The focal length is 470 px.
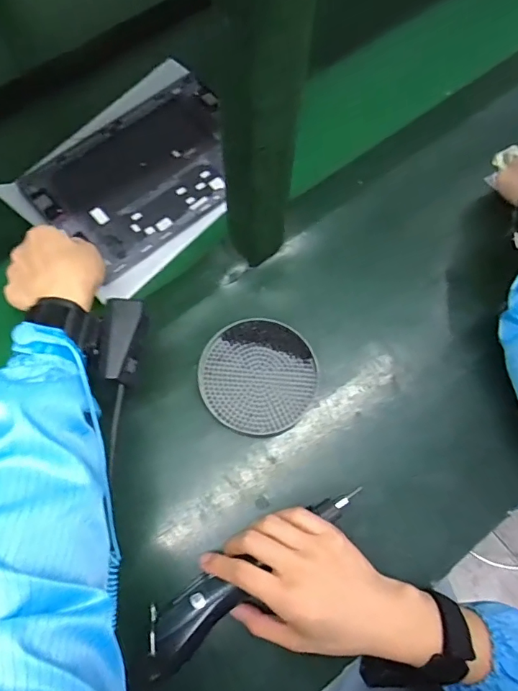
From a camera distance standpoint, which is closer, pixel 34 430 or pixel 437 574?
pixel 34 430

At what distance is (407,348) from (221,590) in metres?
0.289

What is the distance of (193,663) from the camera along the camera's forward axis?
0.391 meters

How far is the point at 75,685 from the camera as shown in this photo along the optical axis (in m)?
0.226

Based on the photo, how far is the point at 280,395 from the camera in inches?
17.94

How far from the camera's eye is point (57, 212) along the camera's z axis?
528mm

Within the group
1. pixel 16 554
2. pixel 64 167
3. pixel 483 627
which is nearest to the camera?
pixel 16 554

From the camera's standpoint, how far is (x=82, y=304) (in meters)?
0.385

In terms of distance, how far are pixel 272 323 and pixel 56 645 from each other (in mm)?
318

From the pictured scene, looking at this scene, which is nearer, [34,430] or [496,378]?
[34,430]

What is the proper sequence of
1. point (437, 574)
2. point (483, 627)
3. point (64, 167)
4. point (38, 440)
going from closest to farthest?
point (38, 440), point (483, 627), point (437, 574), point (64, 167)

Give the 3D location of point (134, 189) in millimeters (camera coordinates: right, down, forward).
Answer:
(-144, -178, 549)

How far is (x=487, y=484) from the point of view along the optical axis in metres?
0.436

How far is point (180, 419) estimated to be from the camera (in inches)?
18.57

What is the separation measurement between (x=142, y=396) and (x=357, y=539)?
253 mm

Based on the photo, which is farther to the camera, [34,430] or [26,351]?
[26,351]

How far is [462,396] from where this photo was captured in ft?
1.513

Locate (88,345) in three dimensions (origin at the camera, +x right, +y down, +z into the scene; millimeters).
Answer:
(-135, 0, 369)

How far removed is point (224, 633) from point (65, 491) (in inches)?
9.02

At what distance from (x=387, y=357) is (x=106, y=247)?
322mm

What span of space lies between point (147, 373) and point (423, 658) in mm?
350

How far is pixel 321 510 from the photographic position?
40.9 cm

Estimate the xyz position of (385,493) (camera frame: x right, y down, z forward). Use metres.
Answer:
(0.123, 0.143, 0.441)
